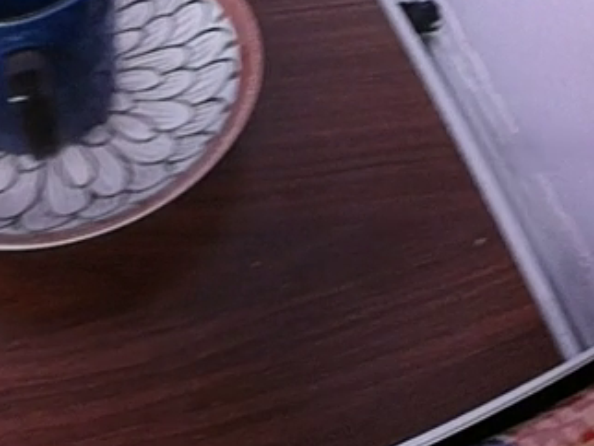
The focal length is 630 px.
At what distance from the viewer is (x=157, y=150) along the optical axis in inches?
10.91

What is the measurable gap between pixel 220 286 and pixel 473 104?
22.7 centimetres

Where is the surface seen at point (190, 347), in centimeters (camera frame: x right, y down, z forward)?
(-4.3, 5.0, 24.6)

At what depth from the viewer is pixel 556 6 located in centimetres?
31.7

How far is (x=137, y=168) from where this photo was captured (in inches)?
10.65

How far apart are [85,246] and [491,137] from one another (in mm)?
253

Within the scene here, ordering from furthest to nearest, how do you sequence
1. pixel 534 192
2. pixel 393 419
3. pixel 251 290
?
pixel 534 192, pixel 251 290, pixel 393 419

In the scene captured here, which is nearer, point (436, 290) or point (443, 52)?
point (436, 290)

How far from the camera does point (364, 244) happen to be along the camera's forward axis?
0.928 feet

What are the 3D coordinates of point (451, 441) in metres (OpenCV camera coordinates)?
(0.053, 0.078, 0.209)

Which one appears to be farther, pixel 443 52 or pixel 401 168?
pixel 443 52

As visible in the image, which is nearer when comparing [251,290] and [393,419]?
[393,419]

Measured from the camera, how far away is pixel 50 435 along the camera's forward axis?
8.56 inches

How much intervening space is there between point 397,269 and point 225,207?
82mm

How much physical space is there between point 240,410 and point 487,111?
0.26m

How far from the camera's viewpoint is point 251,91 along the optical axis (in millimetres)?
269

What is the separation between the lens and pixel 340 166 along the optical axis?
0.996ft

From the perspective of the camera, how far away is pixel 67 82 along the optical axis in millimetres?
235

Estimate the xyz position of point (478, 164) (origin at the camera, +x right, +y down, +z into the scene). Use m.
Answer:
(0.095, -0.030, 0.318)

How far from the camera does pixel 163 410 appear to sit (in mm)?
231

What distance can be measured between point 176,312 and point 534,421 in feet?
0.48

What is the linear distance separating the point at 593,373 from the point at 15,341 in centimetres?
23.5

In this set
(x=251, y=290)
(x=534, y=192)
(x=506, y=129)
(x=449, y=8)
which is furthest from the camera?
(x=449, y=8)
